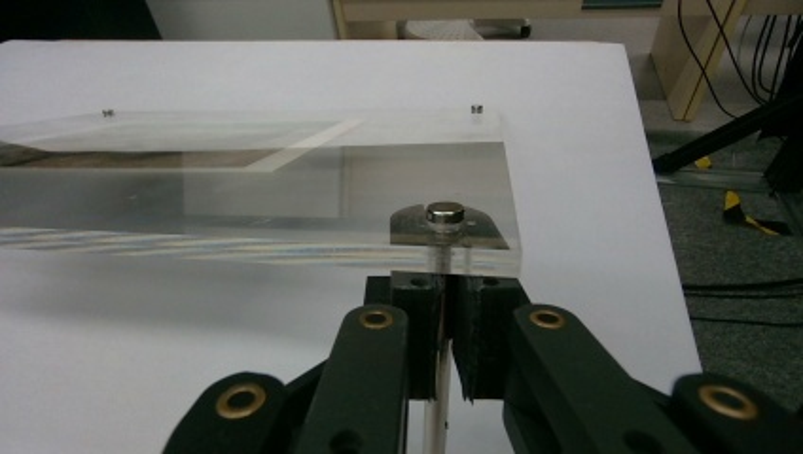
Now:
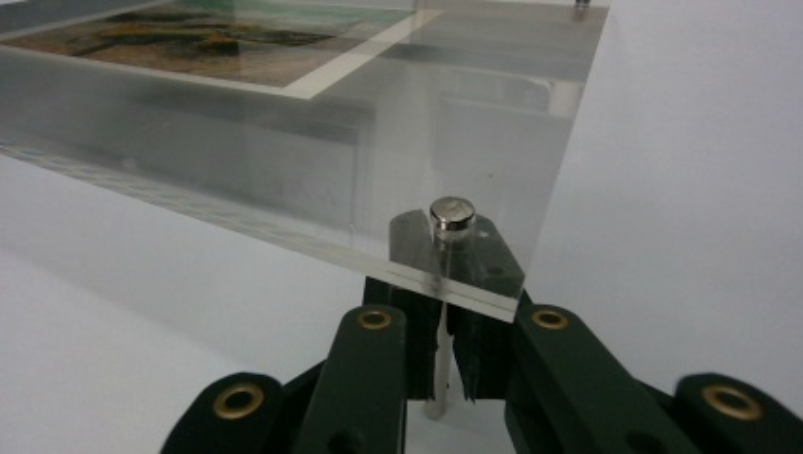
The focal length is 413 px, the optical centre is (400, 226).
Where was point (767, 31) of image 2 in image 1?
[424, 107]
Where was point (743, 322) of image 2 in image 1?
[293, 278]
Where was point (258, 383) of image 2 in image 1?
on the gripper
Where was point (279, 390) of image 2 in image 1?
on the gripper
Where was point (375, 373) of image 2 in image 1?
on the gripper
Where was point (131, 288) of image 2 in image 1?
out of view
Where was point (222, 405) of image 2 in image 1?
on the gripper
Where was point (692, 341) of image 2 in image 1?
[258, 291]
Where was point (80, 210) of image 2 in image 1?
out of view
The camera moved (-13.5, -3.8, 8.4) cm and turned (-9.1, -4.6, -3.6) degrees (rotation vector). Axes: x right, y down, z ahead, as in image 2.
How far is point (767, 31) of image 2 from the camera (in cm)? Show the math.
Match in image 1: (424, 107)
Lens distortion: small
With the camera's turn undone = (424, 107) rotated by (9.1, 4.6, 3.6) degrees = (470, 33)
Shift in x = 470 − 767 = -297 px
Pixels from centre = 470 − 400 = 70 px
Depth = (focal length × move right − pixels from centre × move ahead) / shift = (413 × (-13.5) − 70 × 8.4) / (-297) = (-5575.5 − 588) / (-297) = -6163.5 / (-297) = 20.8 cm
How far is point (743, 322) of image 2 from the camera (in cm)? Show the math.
Match in image 1: (293, 278)
Lens distortion: small
With the camera's turn undone = (293, 278) rotated by (9.1, 4.6, 3.6) degrees = (327, 206)
Shift in x = 327 − 743 = -416 px
Pixels from centre = 327 − 400 = -73 px
Depth = (focal length × move right − pixels from centre × move ahead) / shift = (413 × (-13.5) − (-73) × 8.4) / (-416) = (-5575.5 − (-613.2)) / (-416) = -4962.3 / (-416) = 11.9 cm
